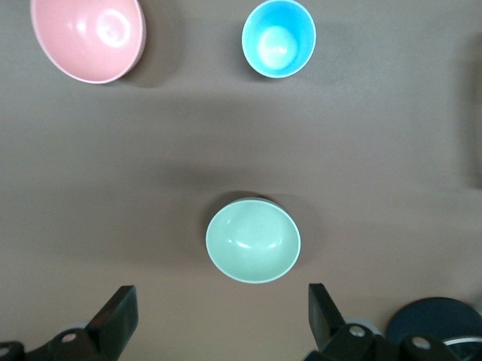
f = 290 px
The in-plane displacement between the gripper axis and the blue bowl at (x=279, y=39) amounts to 2.4 inches right and 8.6 inches up.
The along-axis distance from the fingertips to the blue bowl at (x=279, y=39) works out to 9.4 inches.
